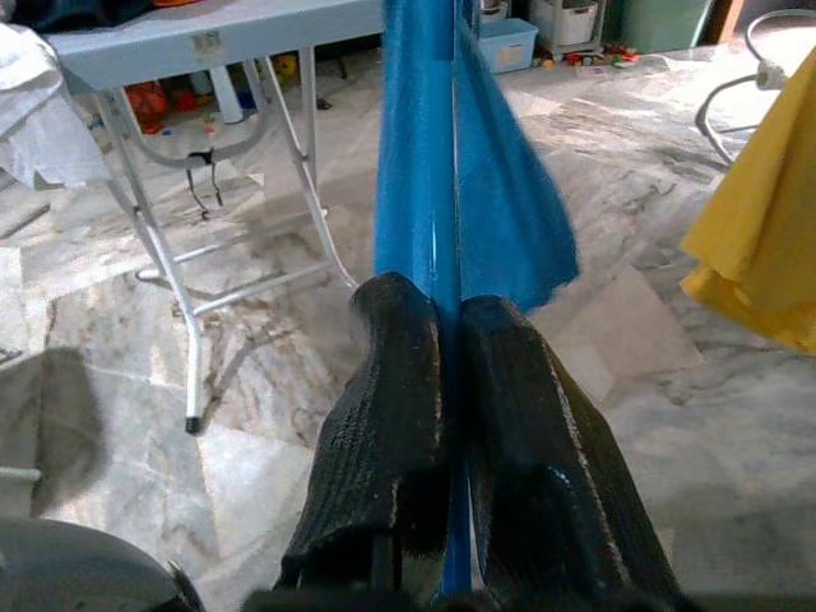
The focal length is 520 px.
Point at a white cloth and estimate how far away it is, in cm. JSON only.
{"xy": [49, 147], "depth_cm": 53.0}
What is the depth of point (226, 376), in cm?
111.6
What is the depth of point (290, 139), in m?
1.080
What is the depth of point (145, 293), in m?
1.342
